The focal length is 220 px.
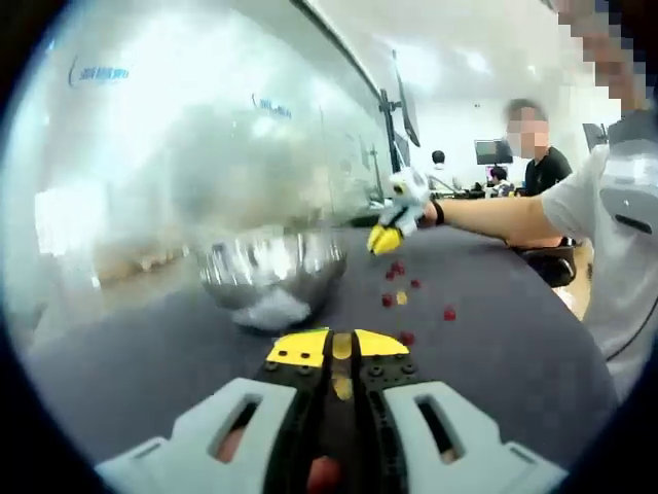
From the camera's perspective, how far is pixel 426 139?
345.9cm

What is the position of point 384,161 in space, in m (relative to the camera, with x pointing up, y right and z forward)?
(1.035, 0.660, 2.780)

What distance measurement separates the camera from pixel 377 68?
203.9cm

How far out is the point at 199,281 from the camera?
470 mm

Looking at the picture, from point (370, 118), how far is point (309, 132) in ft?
5.103

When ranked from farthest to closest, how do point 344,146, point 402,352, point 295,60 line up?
point 344,146
point 295,60
point 402,352

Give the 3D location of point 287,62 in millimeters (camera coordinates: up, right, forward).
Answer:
(869, -239, 802)

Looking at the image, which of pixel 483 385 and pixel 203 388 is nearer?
pixel 483 385

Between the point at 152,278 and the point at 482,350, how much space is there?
605 mm

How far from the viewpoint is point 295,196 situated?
93.6 centimetres

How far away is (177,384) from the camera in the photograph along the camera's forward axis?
0.141 meters

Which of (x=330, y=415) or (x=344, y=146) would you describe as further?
(x=344, y=146)

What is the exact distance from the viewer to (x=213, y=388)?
14.7 centimetres

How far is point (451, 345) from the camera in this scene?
0.583 ft

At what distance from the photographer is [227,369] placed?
17.7 centimetres

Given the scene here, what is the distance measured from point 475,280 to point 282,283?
302 mm

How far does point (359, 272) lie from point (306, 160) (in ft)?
2.479

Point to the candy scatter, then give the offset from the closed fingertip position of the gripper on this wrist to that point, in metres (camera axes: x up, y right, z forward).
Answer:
[401, 298], offset (-0.036, 0.096, 0.164)

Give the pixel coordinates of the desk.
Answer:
[154,381]
